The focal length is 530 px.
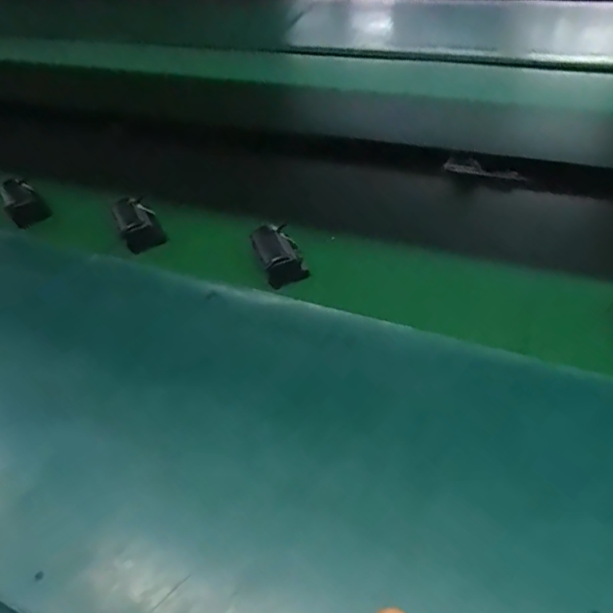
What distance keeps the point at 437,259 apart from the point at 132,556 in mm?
456

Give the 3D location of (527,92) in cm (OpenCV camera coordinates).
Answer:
(43.0, -41.5, 103.4)

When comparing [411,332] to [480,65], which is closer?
[411,332]

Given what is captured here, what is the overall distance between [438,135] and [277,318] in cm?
71.3

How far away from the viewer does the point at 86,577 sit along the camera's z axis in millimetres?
407

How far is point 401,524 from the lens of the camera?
1.314ft

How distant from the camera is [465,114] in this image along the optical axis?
1.064 m

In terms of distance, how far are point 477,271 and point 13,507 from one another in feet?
1.826

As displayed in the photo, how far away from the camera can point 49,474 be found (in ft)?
1.592

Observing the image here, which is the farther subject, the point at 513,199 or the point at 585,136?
the point at 585,136

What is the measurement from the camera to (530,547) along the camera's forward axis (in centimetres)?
39.2

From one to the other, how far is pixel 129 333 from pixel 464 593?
41.9 centimetres

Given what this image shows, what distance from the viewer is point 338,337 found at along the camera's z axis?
1.719 ft

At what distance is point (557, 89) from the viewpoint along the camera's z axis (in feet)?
3.339

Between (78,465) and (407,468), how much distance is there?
29.8 centimetres

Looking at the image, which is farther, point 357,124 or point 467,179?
point 357,124

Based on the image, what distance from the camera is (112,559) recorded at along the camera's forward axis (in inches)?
16.35

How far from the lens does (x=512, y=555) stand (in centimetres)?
39.0

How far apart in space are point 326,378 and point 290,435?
0.064 meters

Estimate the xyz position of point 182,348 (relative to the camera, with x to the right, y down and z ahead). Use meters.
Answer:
(-0.131, 0.044, 0.562)

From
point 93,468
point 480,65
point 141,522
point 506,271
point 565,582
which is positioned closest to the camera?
point 565,582

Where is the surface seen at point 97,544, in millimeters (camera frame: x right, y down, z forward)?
(-168, 191, 428)

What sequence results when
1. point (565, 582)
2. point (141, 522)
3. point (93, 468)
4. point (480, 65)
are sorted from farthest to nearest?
point (480, 65) → point (93, 468) → point (141, 522) → point (565, 582)
